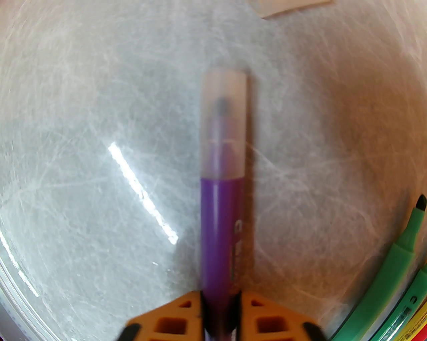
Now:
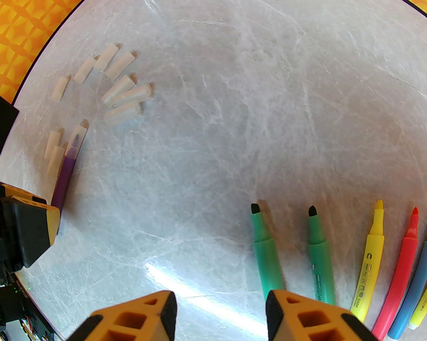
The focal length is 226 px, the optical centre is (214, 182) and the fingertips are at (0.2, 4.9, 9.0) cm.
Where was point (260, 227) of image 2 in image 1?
[414, 230]
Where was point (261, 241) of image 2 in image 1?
[409, 251]
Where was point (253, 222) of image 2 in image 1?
[409, 218]
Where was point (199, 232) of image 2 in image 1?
[343, 191]
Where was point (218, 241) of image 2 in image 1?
[357, 219]
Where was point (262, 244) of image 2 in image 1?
[408, 255]
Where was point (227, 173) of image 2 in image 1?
[409, 130]
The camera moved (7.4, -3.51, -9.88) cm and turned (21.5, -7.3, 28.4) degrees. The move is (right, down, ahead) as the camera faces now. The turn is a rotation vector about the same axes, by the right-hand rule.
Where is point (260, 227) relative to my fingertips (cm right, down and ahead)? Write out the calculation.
Match in image 1: (414, 230)
Lens distortion: too large to triangulate
Depth by eye ≈ 15.0 cm
Right of the camera = (x - centre x) × depth / focal length = (260 - 214) × 15.0 / 226 = 3.1 cm
Down from the camera = (y - centre y) × depth / focal length = (227 - 182) × 15.0 / 226 = 3.0 cm
From the fingertips = (right, down, depth) - fingertips = (3.1, 3.0, 15.0) - (0.2, 4.9, 9.0) = (2.9, -1.9, 6.0) cm
Is that point where the fingertips would close? no
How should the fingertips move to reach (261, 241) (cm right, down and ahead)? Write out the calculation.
Match in image 1: (409, 251)
Lens distortion: too large to triangulate
Depth by eye ≈ 14.7 cm
Right of the camera ≈ 3.2 cm
Down from the camera ≈ 4.0 cm
From the fingertips = (right, down, depth) - fingertips = (3.2, 4.0, 14.7) - (0.2, 4.9, 9.0) = (3.0, -0.9, 5.7) cm
Is that point where the fingertips would close? no
